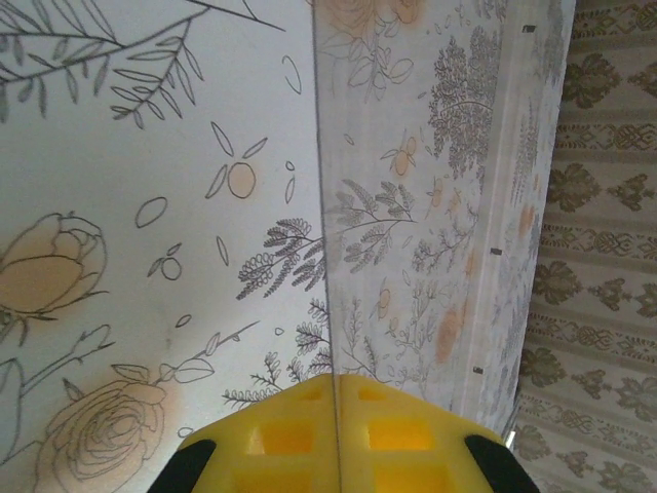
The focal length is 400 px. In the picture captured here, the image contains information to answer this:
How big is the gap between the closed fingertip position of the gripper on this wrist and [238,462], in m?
0.039

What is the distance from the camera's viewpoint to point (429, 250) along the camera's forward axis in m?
0.216

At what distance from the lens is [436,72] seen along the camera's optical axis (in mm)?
186

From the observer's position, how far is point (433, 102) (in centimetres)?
18.9

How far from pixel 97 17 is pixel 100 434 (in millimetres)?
81

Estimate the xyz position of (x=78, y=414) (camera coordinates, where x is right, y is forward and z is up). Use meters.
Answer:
(-0.050, 0.078, -0.033)

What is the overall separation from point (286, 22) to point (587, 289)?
23.92 inches

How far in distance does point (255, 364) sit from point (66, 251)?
6.2 centimetres

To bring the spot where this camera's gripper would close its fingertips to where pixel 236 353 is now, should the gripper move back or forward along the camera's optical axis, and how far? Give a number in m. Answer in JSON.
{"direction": "forward", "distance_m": 0.017}

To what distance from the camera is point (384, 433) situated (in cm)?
7.2

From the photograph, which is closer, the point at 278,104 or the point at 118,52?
the point at 118,52

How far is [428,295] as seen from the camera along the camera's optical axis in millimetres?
226

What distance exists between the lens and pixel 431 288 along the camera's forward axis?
0.229 metres

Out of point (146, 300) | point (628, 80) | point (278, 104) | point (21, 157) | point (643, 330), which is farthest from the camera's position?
point (643, 330)

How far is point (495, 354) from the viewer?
418 millimetres

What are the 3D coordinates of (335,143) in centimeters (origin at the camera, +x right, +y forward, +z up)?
(0.1, 13.2, 3.4)

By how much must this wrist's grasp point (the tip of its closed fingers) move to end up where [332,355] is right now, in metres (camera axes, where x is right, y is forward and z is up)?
(-0.002, 0.059, -0.007)

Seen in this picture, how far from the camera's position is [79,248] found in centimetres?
7.3

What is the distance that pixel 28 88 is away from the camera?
0.063m

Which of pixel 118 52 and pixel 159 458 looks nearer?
pixel 118 52

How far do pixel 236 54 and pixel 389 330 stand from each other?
0.455 feet

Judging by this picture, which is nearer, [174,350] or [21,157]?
[21,157]

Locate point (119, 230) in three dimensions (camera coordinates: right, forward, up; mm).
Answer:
(-42, 79, 3)

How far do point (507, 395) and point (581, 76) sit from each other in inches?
17.30

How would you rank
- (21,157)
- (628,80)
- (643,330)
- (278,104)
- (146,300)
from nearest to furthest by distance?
(21,157) < (146,300) < (278,104) < (628,80) < (643,330)

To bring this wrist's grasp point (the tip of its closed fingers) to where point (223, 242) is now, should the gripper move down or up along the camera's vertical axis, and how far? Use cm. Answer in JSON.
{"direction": "up", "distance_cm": 3.5}

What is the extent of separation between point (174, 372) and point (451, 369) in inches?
9.32
